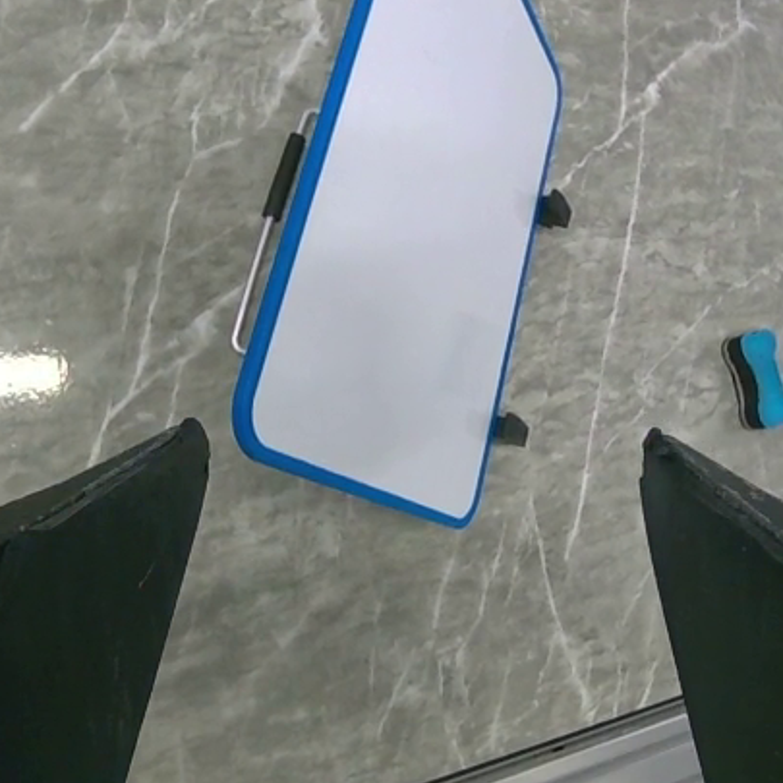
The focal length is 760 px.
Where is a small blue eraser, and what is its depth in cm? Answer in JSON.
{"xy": [762, 381], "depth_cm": 55.4}
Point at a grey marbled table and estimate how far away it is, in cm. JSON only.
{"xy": [70, 120], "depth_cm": 38.6}
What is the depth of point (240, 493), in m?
0.40
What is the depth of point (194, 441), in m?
0.15
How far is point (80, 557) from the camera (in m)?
0.10
